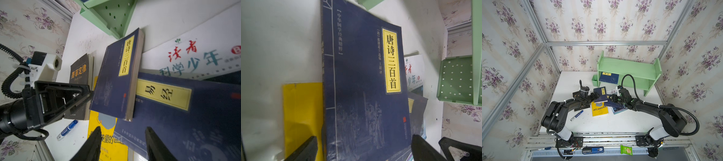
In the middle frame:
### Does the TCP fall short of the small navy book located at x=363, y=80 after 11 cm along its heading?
nope

